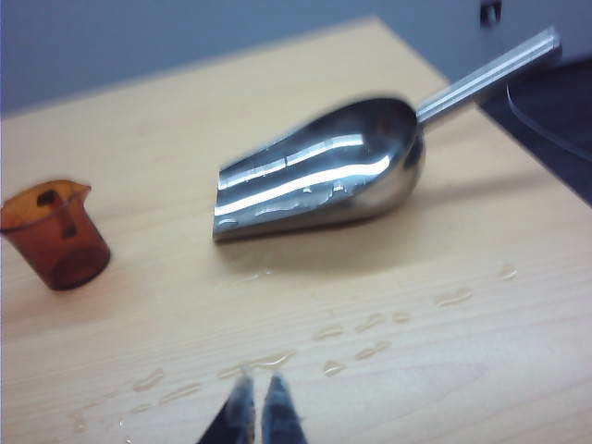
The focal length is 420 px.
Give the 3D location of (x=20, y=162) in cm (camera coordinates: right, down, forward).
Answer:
(-33.7, -7.0, 50.7)

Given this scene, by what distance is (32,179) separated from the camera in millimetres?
462

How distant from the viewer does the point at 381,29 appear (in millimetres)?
619

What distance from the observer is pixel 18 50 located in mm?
1429

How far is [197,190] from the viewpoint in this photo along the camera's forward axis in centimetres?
38.1

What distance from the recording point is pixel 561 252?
248 millimetres

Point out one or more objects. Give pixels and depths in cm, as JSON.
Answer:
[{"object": "amber measuring cup", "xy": [55, 236], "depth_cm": 28.6}]

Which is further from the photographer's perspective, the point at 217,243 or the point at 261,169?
the point at 261,169

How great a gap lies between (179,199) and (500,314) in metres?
0.270

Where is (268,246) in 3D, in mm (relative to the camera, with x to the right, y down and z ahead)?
(-24, 19, 302)

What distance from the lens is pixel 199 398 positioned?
221 mm

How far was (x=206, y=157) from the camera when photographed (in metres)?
0.425

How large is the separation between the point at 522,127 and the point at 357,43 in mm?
1409

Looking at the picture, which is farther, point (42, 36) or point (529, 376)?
point (42, 36)

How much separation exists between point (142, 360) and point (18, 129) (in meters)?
0.514

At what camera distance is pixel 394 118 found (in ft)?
1.010

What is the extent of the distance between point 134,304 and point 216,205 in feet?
0.314

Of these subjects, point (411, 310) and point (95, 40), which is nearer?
point (411, 310)
